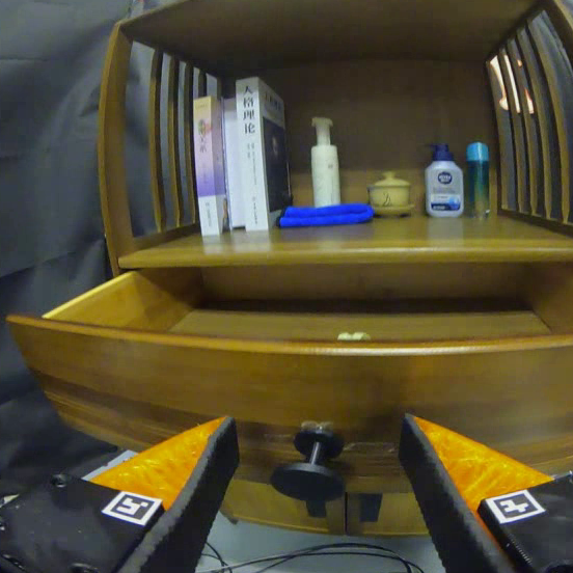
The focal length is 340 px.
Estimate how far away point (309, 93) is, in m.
0.547
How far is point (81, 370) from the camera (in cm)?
18.4
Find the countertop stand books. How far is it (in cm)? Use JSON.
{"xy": [252, 156], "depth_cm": 43.3}
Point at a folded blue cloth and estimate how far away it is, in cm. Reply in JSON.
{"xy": [325, 214], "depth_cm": 46.3}
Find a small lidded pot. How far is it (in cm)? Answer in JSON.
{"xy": [390, 194], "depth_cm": 50.6}
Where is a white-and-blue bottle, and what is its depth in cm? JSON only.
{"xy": [443, 181], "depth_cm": 48.7}
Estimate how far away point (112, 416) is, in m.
0.196
